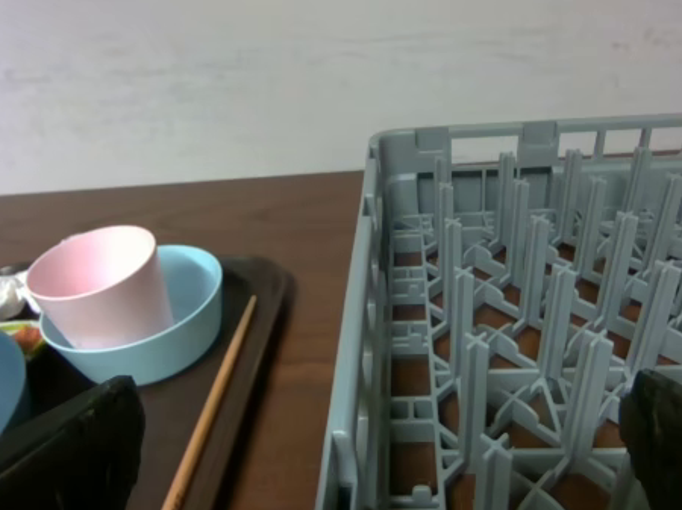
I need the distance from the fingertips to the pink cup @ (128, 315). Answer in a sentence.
The pink cup is located 24.5 cm from the end effector's fingertips.
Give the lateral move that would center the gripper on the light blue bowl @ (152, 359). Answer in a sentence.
The lateral move that lines the hand up with the light blue bowl @ (152, 359) is 14.1 cm left.
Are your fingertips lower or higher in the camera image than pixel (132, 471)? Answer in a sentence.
In the camera image, the fingertips appear higher than pixel (132, 471).
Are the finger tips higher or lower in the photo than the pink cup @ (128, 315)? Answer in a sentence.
The finger tips are lower in the photo.
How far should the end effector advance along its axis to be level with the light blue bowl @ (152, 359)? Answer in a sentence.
The axial distance from the jaws to the light blue bowl @ (152, 359) is 17.6 cm.
